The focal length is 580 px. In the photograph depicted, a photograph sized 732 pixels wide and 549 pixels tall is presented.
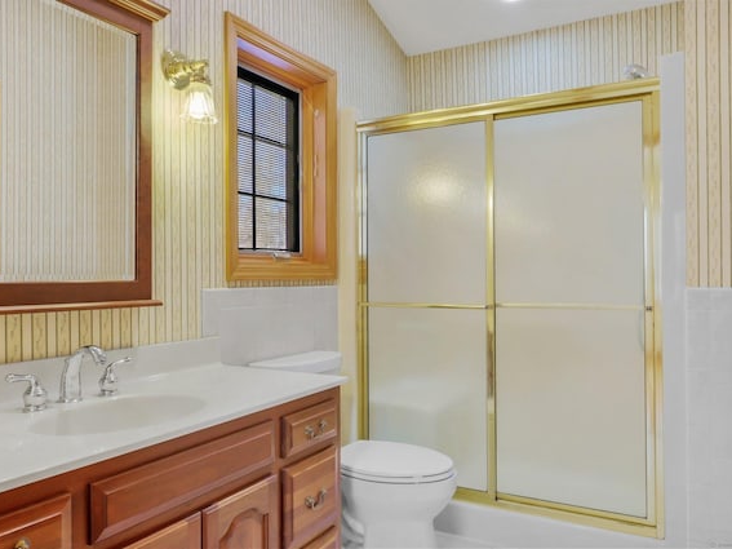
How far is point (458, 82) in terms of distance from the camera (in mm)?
3338

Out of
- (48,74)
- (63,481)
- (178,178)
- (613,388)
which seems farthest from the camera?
(613,388)

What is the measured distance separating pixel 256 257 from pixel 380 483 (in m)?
0.99

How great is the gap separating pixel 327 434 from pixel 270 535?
338mm

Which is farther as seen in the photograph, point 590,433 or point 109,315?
point 590,433

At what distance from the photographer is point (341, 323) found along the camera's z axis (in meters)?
2.78

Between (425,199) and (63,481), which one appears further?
(425,199)

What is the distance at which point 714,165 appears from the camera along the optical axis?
2.03 meters

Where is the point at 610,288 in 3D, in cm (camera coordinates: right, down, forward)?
(96, 6, 226)

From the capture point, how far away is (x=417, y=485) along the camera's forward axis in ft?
6.71

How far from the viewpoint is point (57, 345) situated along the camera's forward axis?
1.54m

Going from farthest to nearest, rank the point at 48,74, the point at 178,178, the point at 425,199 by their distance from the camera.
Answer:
the point at 425,199 > the point at 178,178 > the point at 48,74

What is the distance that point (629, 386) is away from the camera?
2226 mm

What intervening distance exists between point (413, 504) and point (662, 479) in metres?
0.95

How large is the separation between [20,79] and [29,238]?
40 centimetres

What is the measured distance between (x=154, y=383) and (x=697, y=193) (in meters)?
1.95

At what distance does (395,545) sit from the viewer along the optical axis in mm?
2121

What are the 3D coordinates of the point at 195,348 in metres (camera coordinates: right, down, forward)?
(-0.57, 0.25, 1.94)

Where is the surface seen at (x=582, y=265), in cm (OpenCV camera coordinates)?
(87, -4, 230)

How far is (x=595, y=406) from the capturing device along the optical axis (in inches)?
90.1

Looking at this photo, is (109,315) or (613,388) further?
(613,388)

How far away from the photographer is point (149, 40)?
1.76 m

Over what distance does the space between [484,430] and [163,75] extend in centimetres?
189
